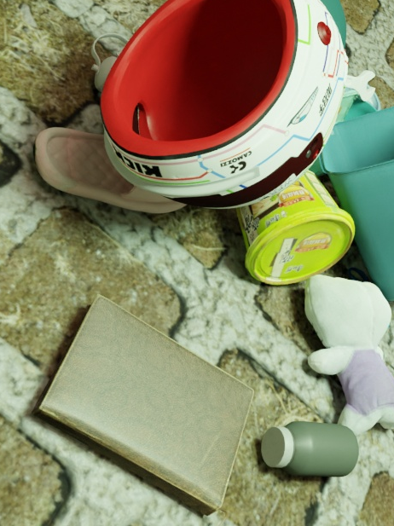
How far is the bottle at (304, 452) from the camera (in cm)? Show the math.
Opposite edges: (260, 447), (359, 450)
True size across the view ≈ 11.2 cm
Size in pixels = √((359 − 260)² + (450 − 447)²) = 99 px
Focal length ≈ 780 px
Distance from the camera = focal length × true size / size in pixels = 780 × 11.2 / 99 = 88.2 cm
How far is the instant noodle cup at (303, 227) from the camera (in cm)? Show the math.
Opposite edges: (246, 269), (349, 213)
True size across the view ≈ 15.0 cm
Size in pixels = √((349 − 246)² + (269 − 213)²) = 117 px
Distance from the camera = focal length × true size / size in pixels = 780 × 15.0 / 117 = 100.0 cm
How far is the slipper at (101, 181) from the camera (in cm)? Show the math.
Opposite edges: (37, 165), (184, 205)
True size across the view ≈ 18.1 cm
Size in pixels = √((184 − 37)² + (205 − 165)²) = 152 px
Distance from the camera = focal length × true size / size in pixels = 780 × 18.1 / 152 = 92.9 cm
